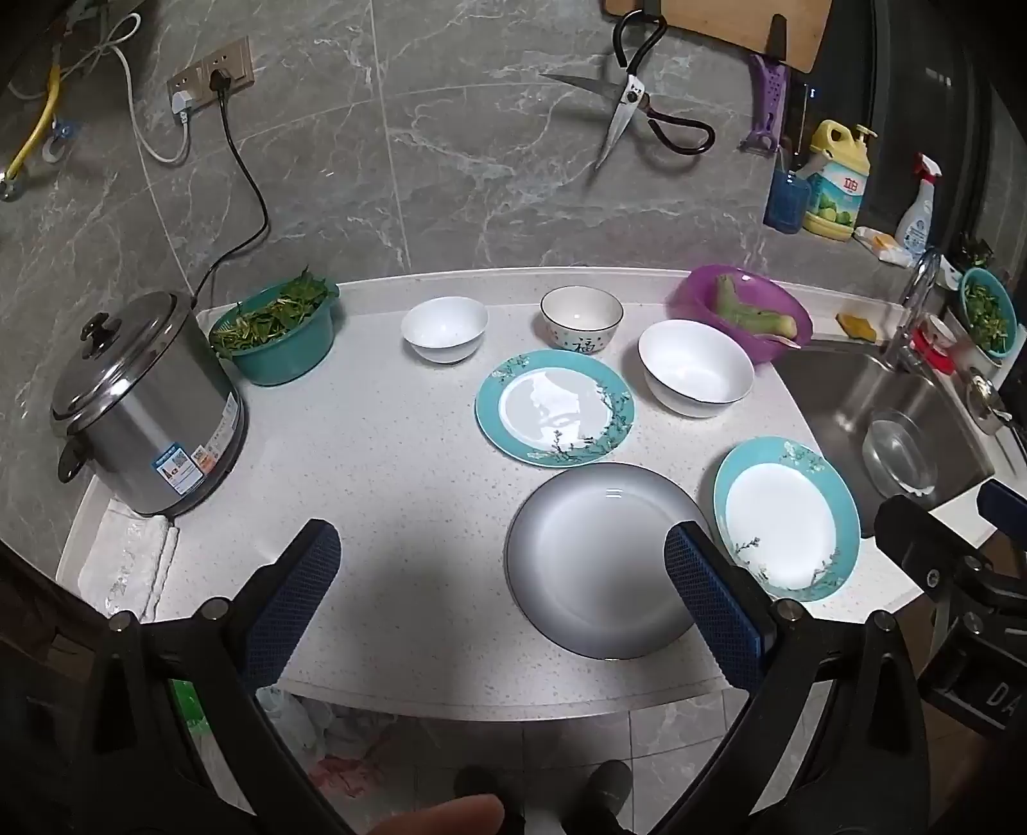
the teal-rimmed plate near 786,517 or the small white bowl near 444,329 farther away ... the small white bowl
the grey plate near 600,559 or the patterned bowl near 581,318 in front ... the grey plate
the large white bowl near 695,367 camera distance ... 54.7cm
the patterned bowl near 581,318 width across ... 12.0cm
